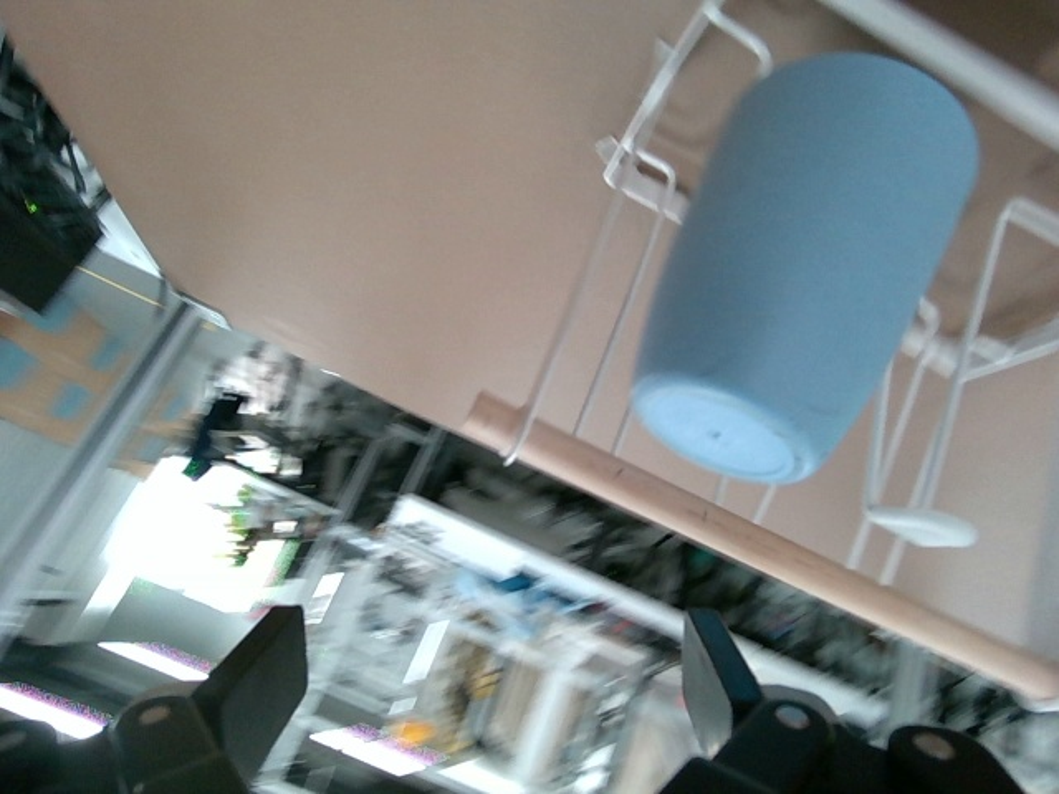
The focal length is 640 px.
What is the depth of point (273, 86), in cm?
37.3
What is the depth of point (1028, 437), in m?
0.392
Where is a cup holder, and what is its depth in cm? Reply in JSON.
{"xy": [659, 197], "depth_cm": 32.9}
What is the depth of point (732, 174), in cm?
17.8
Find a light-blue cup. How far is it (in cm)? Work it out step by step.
Location: (803, 275)
Edge pixels: (711, 467), (892, 59)
Apparent span = √((892 − 711)² + (467 − 59)²) = 446 px
Physical span ≈ 12.0 cm
Distance from the camera = focal length × physical span ÷ apparent span = 640 × 12.0 ÷ 446 = 17.2 cm
